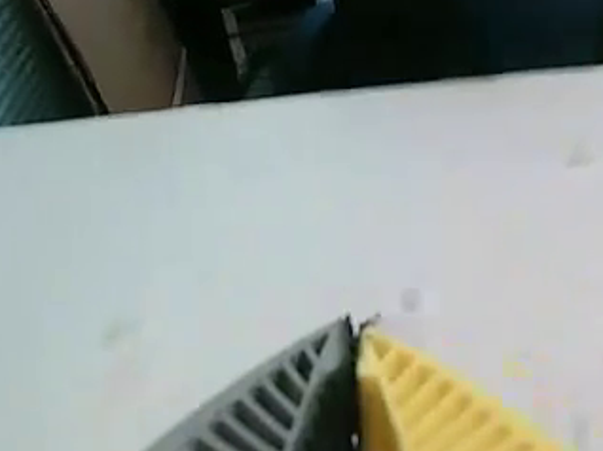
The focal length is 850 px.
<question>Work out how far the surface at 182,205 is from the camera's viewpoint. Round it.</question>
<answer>0.50 meters</answer>
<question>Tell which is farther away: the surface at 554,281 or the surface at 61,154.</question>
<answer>The surface at 61,154</answer>
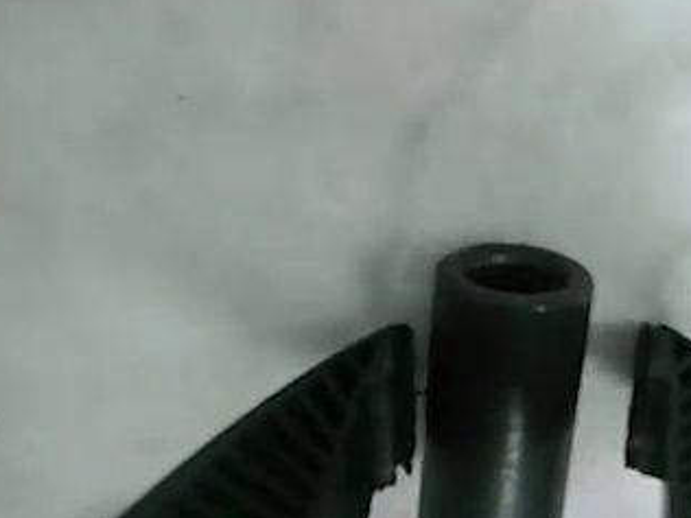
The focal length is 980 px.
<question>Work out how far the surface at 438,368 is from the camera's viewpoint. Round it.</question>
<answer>0.12 meters</answer>
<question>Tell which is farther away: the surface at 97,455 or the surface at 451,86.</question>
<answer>The surface at 97,455</answer>
